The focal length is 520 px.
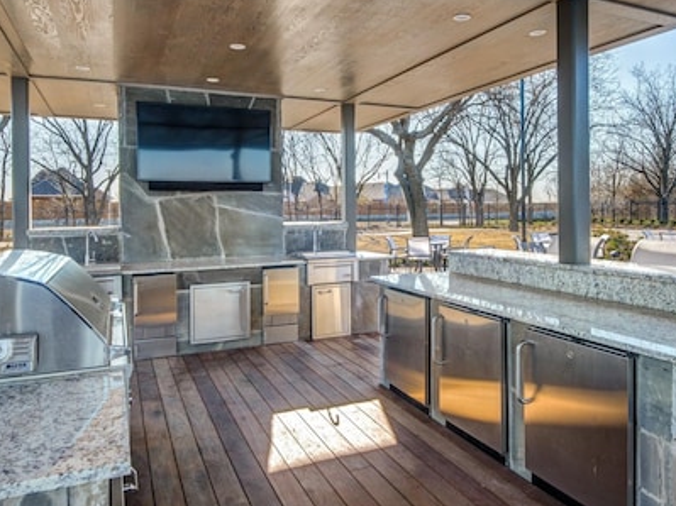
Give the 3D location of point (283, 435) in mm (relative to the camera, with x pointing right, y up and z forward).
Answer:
(-323, -1089, 3218)

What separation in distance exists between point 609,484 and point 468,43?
3070 mm

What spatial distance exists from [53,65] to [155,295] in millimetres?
2150

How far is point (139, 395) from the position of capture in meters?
3.97

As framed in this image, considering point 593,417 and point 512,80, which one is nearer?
point 593,417

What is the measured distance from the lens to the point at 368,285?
5.74 metres

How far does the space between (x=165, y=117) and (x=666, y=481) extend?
4.80 m

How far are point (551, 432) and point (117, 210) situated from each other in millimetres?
4554

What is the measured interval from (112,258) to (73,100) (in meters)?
1.94

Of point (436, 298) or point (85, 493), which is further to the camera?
point (436, 298)

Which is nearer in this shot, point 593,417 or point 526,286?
point 593,417

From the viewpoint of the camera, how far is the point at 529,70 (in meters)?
4.72

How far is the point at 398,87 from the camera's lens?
5.31m

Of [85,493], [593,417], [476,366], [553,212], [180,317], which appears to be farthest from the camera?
[553,212]

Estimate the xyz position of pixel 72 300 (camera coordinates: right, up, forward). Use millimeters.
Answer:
(-893, -154, 1782)

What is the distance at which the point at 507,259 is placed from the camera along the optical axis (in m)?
3.57

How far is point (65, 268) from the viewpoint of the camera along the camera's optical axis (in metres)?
2.04

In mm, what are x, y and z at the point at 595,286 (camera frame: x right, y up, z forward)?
(1455, -185, 2930)

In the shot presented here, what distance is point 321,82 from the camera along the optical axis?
5003 mm

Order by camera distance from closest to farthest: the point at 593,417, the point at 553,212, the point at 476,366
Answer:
the point at 593,417
the point at 476,366
the point at 553,212

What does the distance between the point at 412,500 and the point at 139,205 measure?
388 cm

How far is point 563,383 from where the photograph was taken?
230 cm

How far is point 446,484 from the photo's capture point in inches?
103
